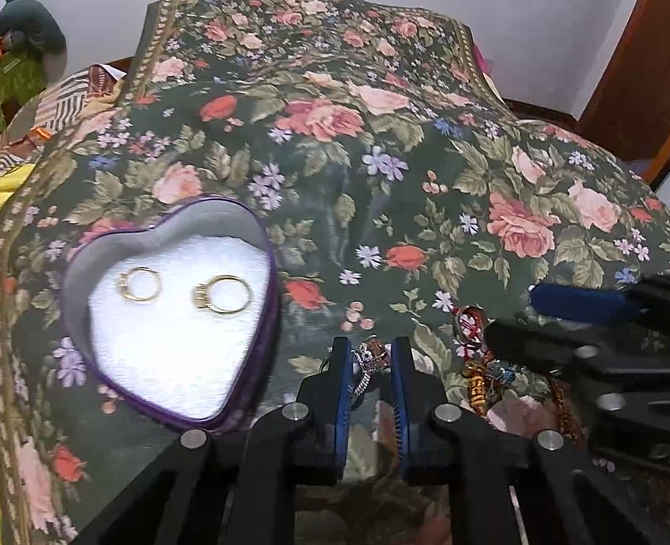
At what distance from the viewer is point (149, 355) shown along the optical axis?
0.112m

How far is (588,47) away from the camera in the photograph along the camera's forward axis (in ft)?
4.069

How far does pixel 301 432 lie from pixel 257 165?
6.41 inches

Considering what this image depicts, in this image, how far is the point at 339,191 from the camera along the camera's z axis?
191mm

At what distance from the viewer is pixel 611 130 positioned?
4.327 ft

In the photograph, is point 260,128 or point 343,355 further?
point 260,128

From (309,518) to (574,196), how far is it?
0.264 meters

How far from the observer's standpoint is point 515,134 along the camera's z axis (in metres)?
0.242

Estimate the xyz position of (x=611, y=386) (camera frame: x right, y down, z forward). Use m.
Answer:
(0.079, 0.035, 0.069)

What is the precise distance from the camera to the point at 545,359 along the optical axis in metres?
0.099

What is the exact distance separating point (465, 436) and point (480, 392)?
86 millimetres

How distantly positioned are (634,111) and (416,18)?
1.546 metres

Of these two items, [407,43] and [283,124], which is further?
[407,43]

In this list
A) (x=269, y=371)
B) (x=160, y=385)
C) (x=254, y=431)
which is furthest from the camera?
(x=269, y=371)

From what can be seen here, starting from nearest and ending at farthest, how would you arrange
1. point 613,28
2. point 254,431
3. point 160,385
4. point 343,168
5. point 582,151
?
point 254,431
point 160,385
point 343,168
point 582,151
point 613,28

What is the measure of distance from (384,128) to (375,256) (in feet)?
0.319

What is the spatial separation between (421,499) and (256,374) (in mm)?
82

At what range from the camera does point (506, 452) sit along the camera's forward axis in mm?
62

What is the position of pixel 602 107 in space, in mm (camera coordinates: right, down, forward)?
(1580, -999, 1340)

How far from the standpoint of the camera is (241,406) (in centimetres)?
11.1

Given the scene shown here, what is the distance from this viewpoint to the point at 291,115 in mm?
210

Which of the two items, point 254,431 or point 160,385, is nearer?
point 254,431

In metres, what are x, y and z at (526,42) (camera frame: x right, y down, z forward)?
(0.996, -1.255, 1.269)
